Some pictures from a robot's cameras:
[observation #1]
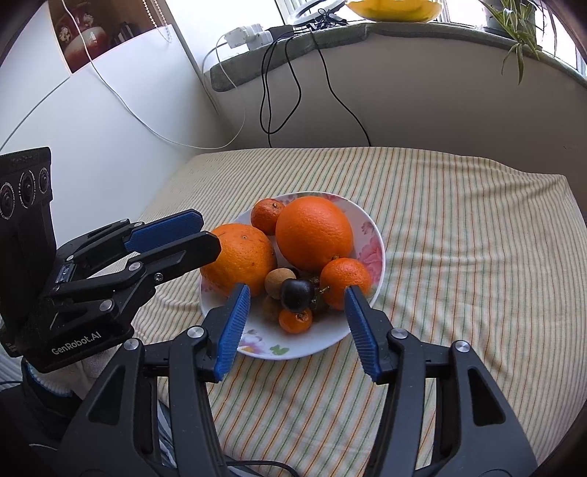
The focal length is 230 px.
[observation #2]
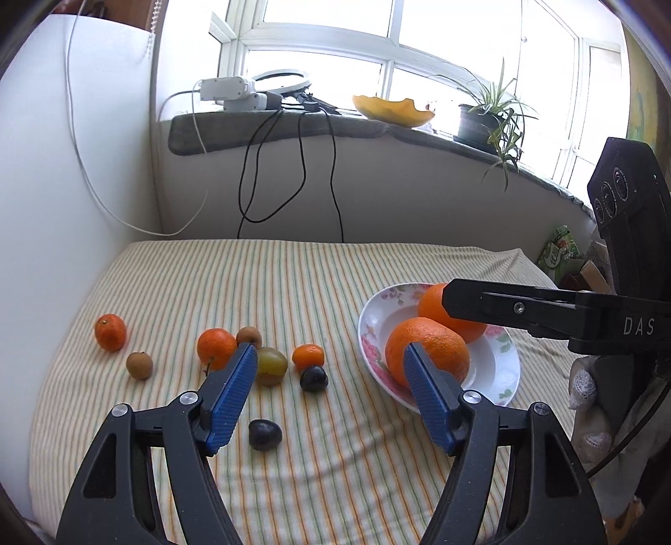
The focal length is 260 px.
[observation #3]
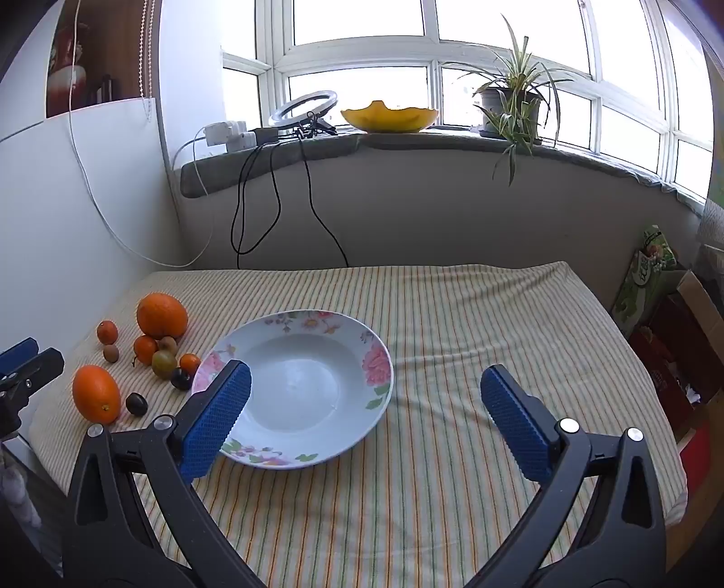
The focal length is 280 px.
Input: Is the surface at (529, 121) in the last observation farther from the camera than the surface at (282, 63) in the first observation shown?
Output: No
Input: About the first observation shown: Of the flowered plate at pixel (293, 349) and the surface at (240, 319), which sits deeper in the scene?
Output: The flowered plate at pixel (293, 349)
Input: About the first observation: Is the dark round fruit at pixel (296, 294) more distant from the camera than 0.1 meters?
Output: Yes
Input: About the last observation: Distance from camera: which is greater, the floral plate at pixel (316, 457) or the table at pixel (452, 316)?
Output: The table
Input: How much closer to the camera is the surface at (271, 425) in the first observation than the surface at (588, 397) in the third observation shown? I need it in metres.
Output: 0.06 meters
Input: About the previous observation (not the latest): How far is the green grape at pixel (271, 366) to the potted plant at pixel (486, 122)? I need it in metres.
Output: 0.63 meters
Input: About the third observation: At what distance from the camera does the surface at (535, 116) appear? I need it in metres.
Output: 0.32 meters
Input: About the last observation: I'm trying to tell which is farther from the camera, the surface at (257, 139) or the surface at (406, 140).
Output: The surface at (257, 139)
